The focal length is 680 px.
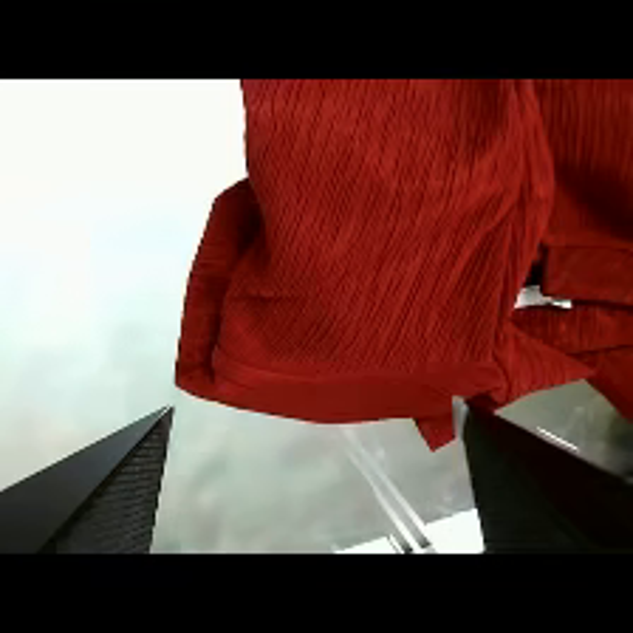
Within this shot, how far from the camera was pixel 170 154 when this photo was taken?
29.0cm

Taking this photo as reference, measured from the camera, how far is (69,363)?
0.297 metres

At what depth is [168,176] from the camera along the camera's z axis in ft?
0.955

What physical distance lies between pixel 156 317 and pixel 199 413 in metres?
0.048

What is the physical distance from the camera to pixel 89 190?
28.7 centimetres

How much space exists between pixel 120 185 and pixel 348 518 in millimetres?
189

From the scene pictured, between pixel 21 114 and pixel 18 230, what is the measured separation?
0.047 meters

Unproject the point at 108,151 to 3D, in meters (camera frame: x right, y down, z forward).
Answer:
(-0.079, -0.074, 0.286)

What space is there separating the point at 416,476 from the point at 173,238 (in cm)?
16.4

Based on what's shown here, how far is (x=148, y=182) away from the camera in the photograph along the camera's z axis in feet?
0.952

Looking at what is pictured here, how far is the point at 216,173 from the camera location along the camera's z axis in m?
0.296

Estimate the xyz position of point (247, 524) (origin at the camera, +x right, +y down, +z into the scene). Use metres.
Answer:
(-0.023, 0.094, 0.322)

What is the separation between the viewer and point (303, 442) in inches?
12.64

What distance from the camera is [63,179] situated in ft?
0.935

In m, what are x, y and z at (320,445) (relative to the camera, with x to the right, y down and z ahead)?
(0.012, 0.056, 0.323)

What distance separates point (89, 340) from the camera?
0.297 metres

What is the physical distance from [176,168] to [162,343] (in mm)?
77
